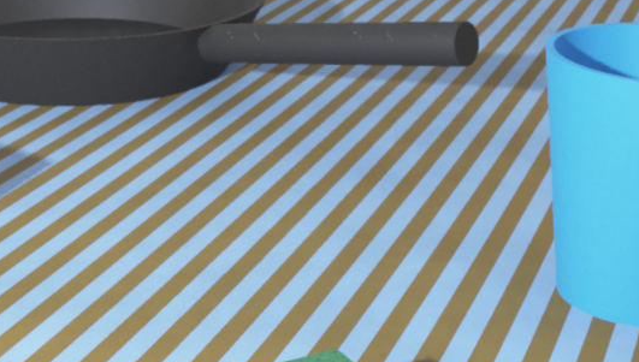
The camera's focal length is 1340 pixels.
From the camera's point of view, is the pan at 118,10 more than 60 inches away? (Y/N)
N

If you measured straight from pixel 319,55 to the pan at 118,10 with a ruler, what would you get, in inches?
It comes to 10.7 inches.

What's the depth of pixel 323,306 in this frame, in inches?
I'd say 20.8 inches.

need distance pixel 368,267 to pixel 176,182
Answer in inches.
5.1 inches or so.

